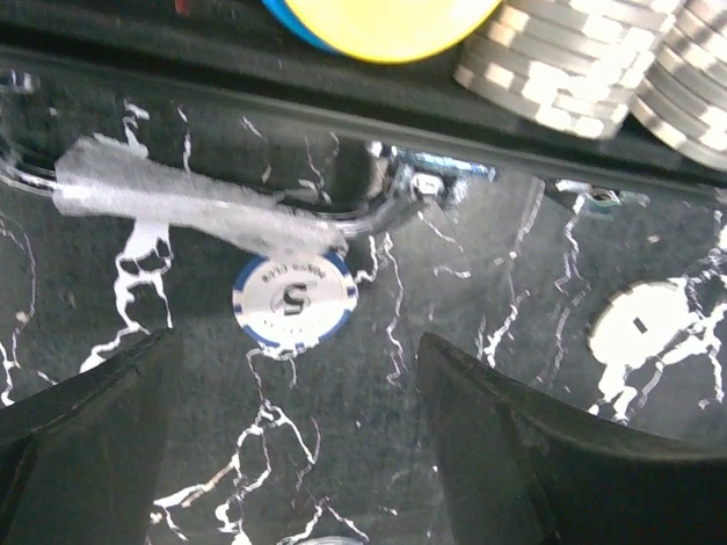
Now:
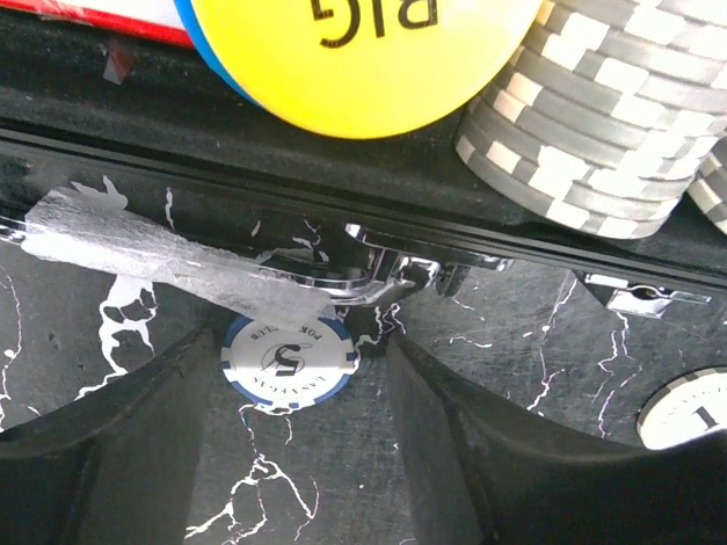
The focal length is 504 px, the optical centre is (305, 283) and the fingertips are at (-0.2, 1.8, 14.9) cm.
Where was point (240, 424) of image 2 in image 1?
[248, 371]
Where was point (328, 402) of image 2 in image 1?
[330, 341]
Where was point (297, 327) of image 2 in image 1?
[303, 265]
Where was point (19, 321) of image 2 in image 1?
[33, 281]
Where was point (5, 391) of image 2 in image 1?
[14, 358]
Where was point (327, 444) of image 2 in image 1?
[328, 383]
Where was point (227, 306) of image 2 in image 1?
[246, 247]
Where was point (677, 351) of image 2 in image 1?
[615, 268]
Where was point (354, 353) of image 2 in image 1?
[353, 288]
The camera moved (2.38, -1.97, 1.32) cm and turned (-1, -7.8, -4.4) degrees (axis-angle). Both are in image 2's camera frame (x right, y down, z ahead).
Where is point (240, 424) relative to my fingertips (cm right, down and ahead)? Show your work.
Same point in image 1: (248, 371)
Lens distortion: small
Without the rotation = (248, 371) rotated by (1, 7.8, 4.4) degrees = (311, 359)
Parallax in x = 311 - 240 = 71 px
Pixels from centre = 311 - 305 = 6 px
Depth = (focal length * move right - pixels from centre * move ahead) / parallax = (504 * 2.38 - 6 * 1.32) / 71 = (1199.52 - 7.92) / 71 = 1191.6 / 71 = 16.8 cm
Right of the camera = (x - centre x) * depth / focal length = (240 - 305) * 16.8 / 504 = -2.2 cm
Down from the camera = (y - centre y) * depth / focal length = (424 - 283) * 16.8 / 504 = 4.7 cm
From the fingertips = (right, down, depth) - fingertips = (-2.2, 4.7, 16.8) - (-0.2, 1.8, 14.9) = (-2.0, 2.9, 1.9) cm
Is that point where the fingertips would close? no
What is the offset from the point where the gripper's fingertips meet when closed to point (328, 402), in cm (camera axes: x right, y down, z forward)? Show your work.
Same point in image 1: (330, 341)
Lens distortion: small
Without the rotation = (330, 341) rotated by (1, 7.8, 4.4) degrees = (395, 337)
Parallax in x = 395 - 328 = 67 px
Pixels from centre = 395 - 305 = 90 px
Depth = (focal length * move right - pixels from centre * move ahead) / parallax = (504 * 2.38 - 90 * 1.32) / 67 = (1199.52 - 118.8) / 67 = 1080.72 / 67 = 16.1 cm
Right of the camera = (x - centre x) * depth / focal length = (328 - 305) * 16.1 / 504 = 0.7 cm
Down from the camera = (y - centre y) * depth / focal length = (402 - 283) * 16.1 / 504 = 3.8 cm
From the fingertips = (right, down, depth) - fingertips = (0.7, 3.8, 16.1) - (-0.2, 1.8, 14.9) = (0.9, 2.0, 1.2) cm
Is that point where the fingertips would close? no
